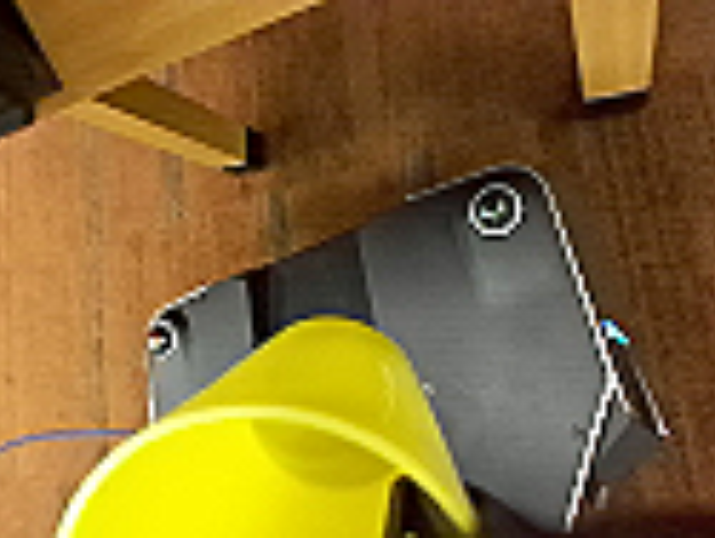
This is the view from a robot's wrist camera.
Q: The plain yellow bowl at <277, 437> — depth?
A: That's 16.4 centimetres.
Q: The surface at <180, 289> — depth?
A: That's 116.4 centimetres.
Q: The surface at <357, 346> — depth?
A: That's 17.5 centimetres.
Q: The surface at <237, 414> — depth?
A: That's 12.0 centimetres.
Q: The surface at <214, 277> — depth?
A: That's 111.3 centimetres.
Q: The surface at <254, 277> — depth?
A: That's 73.6 centimetres.
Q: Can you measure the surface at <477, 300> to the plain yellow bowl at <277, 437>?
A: I'd say 39.3 centimetres.
